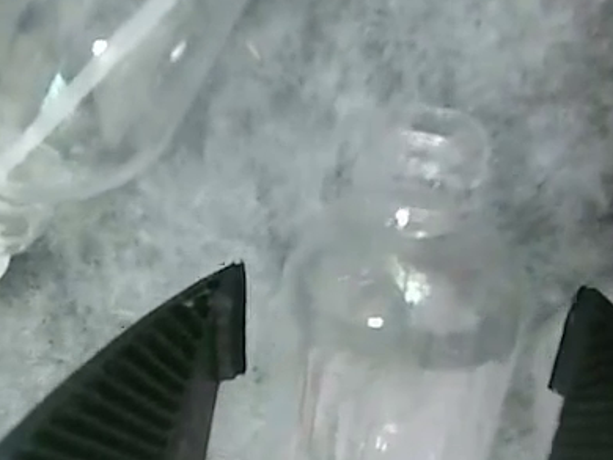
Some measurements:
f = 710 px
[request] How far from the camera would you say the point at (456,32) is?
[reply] About 122 millimetres from the camera.
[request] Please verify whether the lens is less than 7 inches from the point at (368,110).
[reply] Yes
